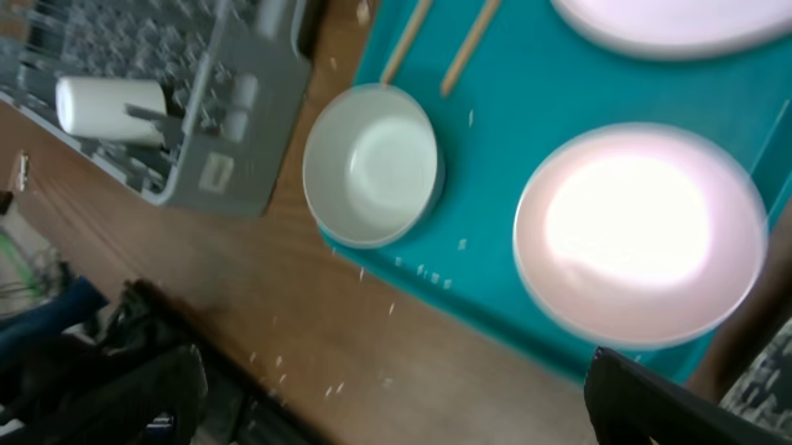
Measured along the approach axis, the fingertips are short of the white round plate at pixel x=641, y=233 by six inches.
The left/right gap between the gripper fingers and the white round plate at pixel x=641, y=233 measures six inches right.
